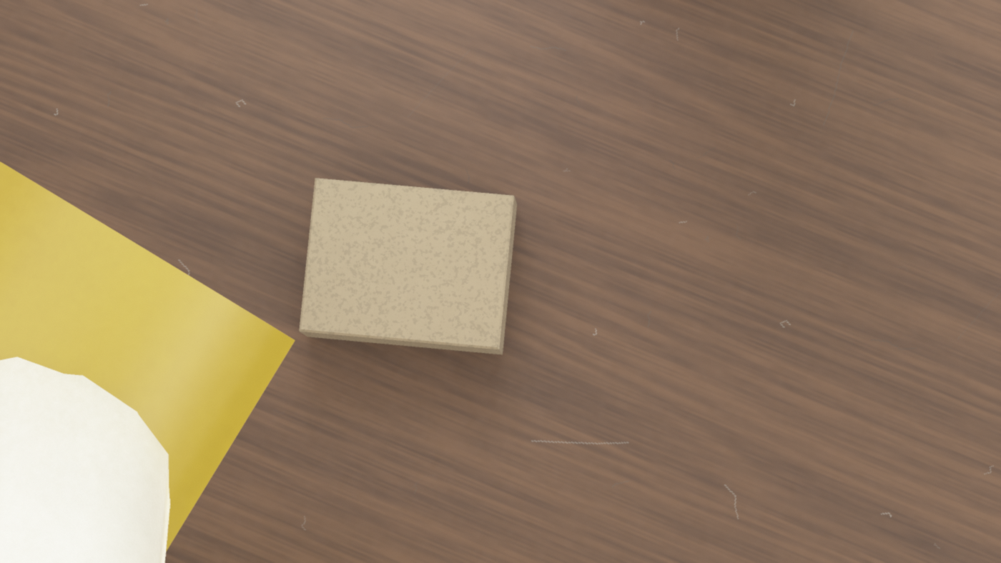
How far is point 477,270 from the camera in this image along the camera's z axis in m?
0.977

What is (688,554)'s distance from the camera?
988 millimetres

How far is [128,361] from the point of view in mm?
706

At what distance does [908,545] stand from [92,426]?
1.323 ft

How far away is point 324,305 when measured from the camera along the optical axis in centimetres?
97.8

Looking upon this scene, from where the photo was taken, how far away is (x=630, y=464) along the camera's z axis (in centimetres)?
99.2

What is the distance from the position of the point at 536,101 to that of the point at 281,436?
16.5 centimetres

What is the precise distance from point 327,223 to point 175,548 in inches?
5.53

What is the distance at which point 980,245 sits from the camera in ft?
3.262

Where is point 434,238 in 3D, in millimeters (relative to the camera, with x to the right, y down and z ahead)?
(-25, -16, 979)

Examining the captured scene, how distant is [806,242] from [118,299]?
0.370m

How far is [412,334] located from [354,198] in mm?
57

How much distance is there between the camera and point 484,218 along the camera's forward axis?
0.979 metres

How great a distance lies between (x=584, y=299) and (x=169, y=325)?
1.040 ft

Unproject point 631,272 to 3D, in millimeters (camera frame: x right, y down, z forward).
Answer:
(51, -3, 1000)

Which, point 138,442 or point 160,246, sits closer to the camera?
point 138,442

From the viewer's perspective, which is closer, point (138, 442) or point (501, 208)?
point (138, 442)

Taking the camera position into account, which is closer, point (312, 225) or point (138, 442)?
point (138, 442)

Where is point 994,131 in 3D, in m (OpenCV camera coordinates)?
(0.192, -0.058, 0.999)

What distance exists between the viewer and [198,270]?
1.009 m

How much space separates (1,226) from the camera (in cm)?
71.2
